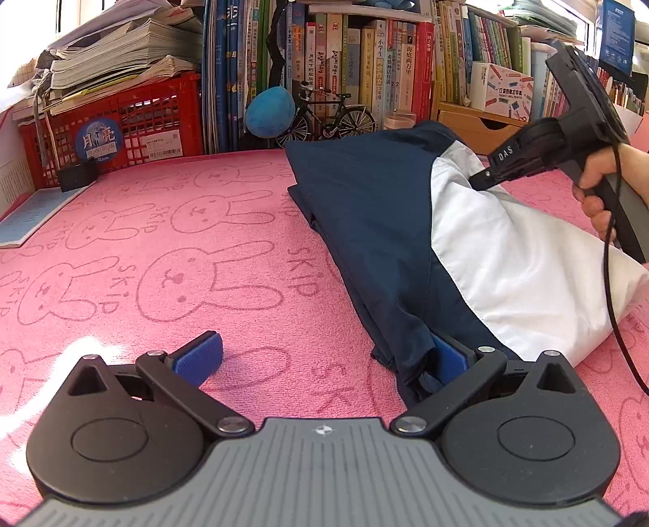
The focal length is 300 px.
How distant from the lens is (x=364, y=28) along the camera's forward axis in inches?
14.84

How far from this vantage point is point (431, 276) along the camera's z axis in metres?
0.16

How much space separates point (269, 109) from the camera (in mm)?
371

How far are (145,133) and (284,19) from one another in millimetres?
267

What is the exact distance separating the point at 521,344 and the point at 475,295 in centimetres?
3.9

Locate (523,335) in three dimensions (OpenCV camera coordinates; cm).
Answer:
(10.3, 3.8, 12.7)

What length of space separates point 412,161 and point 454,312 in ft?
0.45

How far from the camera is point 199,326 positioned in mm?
161

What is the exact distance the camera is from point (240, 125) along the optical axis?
401 millimetres

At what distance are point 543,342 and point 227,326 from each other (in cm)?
17.1

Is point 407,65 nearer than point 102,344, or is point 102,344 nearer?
point 102,344

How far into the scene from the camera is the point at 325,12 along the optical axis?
1.116 feet

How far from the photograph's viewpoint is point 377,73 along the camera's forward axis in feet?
1.38

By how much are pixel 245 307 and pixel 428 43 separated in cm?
46.2

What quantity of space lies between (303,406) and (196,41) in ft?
1.64

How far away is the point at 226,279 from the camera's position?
19.4 centimetres

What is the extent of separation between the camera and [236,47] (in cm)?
33.3

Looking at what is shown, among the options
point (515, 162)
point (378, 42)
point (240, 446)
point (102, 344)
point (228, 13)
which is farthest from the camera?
point (378, 42)

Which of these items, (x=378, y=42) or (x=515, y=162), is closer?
(x=515, y=162)

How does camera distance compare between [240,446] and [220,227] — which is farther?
[220,227]

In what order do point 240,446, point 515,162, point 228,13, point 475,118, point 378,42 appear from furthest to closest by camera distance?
point 475,118
point 378,42
point 228,13
point 515,162
point 240,446

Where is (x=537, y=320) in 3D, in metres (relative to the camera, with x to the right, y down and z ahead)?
(0.114, 0.031, 0.130)

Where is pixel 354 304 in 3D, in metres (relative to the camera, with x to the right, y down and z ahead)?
(0.018, 0.024, 0.174)
